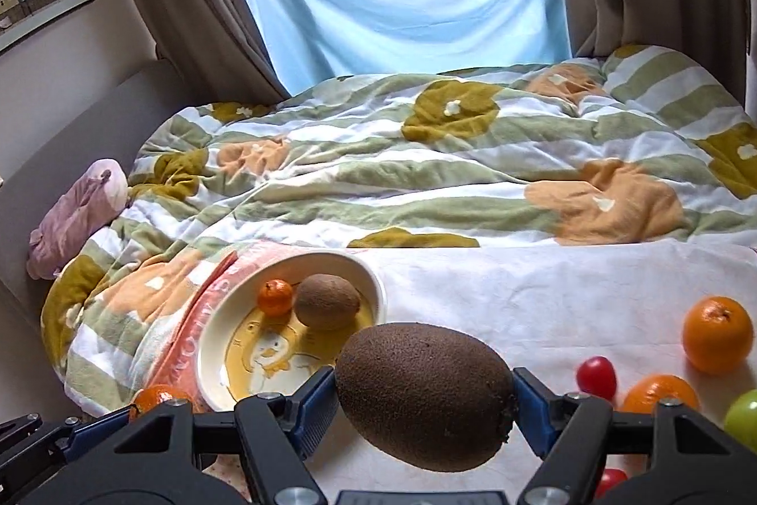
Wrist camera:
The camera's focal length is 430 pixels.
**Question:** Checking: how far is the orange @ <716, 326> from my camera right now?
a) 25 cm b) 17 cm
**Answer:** a) 25 cm

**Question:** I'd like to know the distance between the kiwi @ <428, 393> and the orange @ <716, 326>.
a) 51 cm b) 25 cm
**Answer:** b) 25 cm

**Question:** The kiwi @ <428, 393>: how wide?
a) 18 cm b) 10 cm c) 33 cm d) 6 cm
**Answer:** d) 6 cm

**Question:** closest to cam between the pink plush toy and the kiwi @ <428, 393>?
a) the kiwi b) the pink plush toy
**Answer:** a) the kiwi

